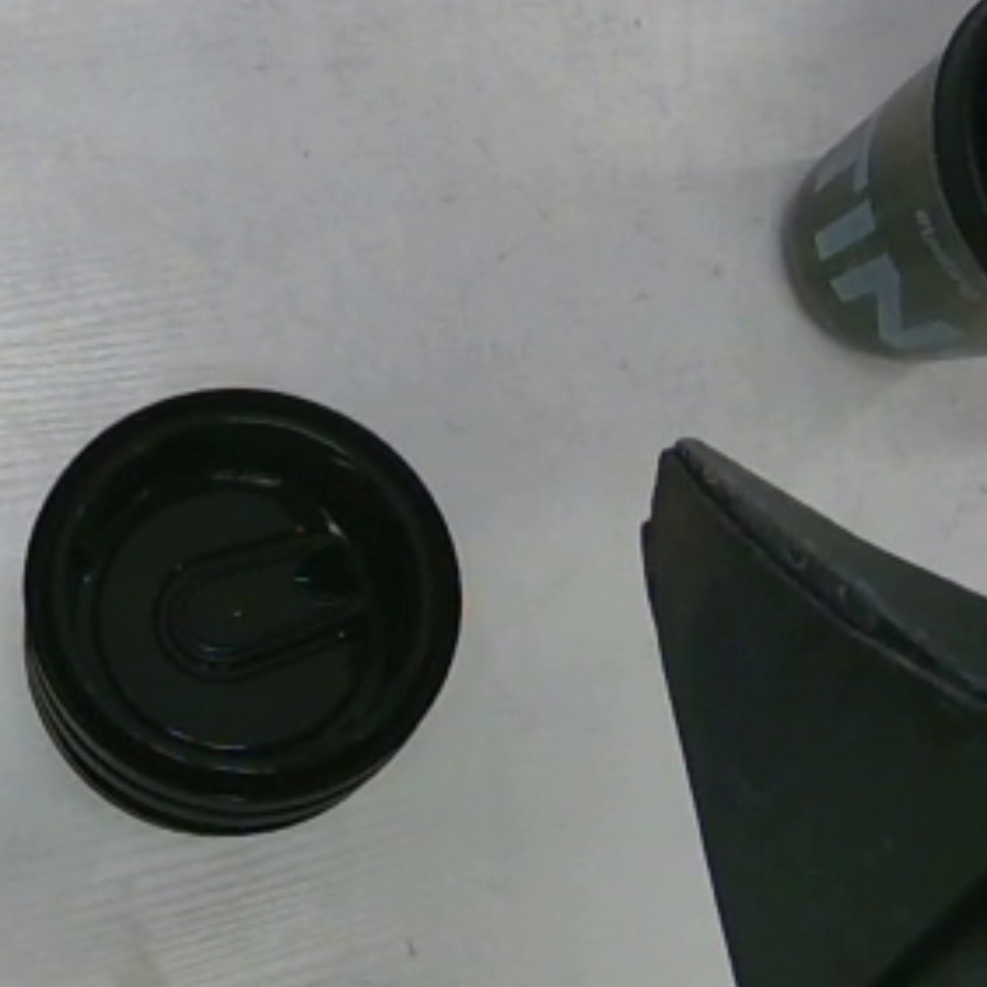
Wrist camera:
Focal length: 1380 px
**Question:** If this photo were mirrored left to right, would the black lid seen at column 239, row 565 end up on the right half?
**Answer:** Yes.

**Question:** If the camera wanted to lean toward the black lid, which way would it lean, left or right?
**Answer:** Left.

